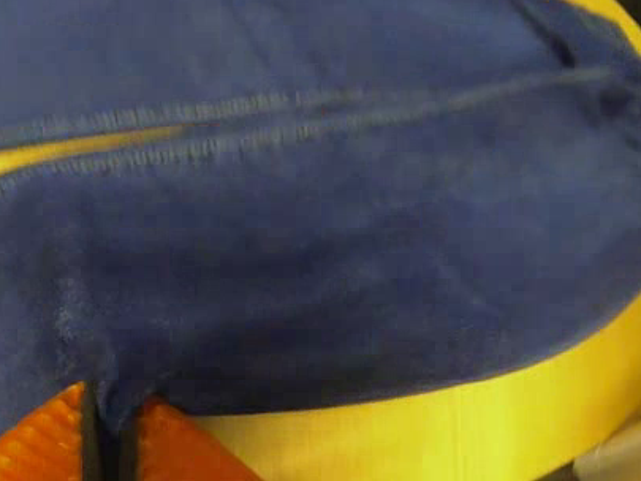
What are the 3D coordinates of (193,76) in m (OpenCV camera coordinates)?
(-0.066, -0.103, 0.260)

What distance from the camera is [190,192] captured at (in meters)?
0.220

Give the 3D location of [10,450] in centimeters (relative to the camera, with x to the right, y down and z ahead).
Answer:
(-6.4, 5.7, 9.0)

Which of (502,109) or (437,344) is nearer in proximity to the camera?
(437,344)

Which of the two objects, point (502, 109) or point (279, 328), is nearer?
point (279, 328)

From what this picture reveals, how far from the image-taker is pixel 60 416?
0.109 metres

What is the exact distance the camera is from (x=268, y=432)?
0.190 meters

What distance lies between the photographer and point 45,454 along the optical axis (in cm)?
9.2

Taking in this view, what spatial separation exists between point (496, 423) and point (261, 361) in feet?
0.436

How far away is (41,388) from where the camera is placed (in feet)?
0.508

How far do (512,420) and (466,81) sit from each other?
0.246 metres

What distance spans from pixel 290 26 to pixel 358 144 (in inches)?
4.36

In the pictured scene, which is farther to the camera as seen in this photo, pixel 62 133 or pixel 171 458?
pixel 62 133

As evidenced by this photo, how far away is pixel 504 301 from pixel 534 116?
16.9 centimetres

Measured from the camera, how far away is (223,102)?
0.849 ft

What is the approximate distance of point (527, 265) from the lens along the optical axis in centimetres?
28.0

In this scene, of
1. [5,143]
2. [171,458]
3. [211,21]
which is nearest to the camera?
[171,458]

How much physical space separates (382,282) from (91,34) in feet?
0.730

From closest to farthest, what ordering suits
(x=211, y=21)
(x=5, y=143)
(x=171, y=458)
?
1. (x=171, y=458)
2. (x=5, y=143)
3. (x=211, y=21)

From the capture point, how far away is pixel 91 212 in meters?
0.197

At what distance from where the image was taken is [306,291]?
218 mm

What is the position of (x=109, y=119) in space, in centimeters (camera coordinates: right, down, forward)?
(-10.2, -6.9, 22.8)

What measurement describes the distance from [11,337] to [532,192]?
11.89 inches
